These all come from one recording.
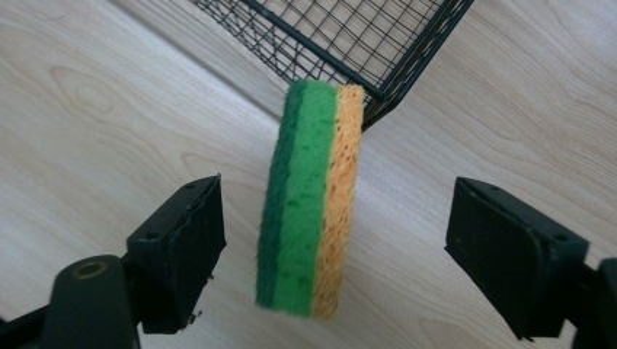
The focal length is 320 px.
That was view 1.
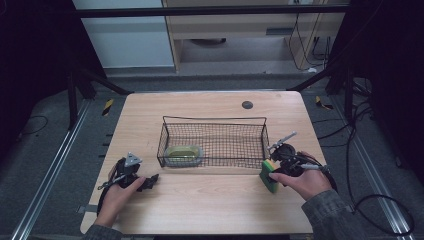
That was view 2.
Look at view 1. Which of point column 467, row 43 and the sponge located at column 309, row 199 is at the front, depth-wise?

Looks like the sponge located at column 309, row 199.

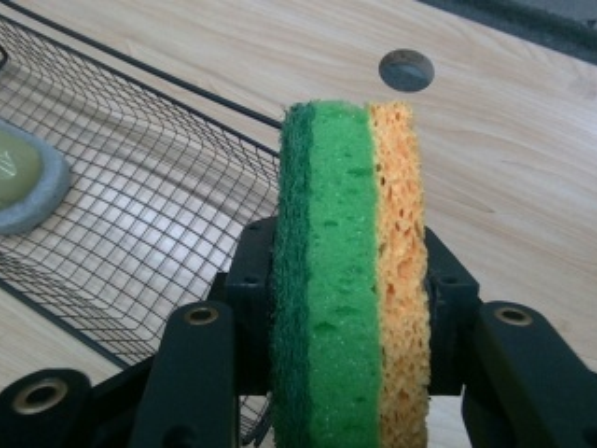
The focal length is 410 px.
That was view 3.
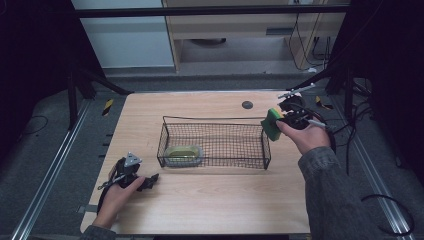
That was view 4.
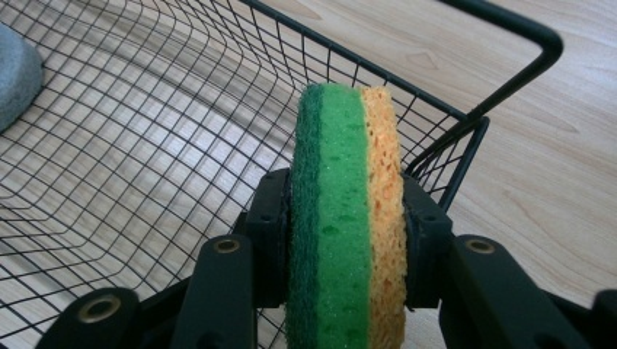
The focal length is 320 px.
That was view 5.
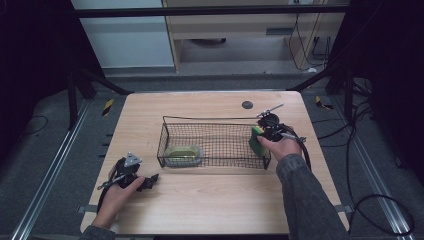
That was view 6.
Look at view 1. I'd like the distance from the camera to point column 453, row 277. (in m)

Point column 453, row 277 sits about 0.196 m away.

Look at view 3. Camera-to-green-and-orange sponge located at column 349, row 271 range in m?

Approximately 0.069 m.

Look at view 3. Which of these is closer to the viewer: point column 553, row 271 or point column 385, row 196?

Looks like point column 385, row 196.

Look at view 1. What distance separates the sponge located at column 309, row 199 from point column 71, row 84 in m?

It's about 0.189 m.

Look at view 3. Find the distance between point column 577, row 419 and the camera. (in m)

Approximately 0.050 m.

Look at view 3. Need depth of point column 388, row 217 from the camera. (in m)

Maybe 0.072 m.

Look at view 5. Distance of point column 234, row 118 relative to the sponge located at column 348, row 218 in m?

Straight line: 0.143 m.

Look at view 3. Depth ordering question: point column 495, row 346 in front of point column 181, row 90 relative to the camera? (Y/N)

Y

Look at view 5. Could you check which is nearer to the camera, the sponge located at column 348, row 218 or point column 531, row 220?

It's the sponge located at column 348, row 218.

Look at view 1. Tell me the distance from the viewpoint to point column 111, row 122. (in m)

Point column 111, row 122 sits about 0.194 m away.

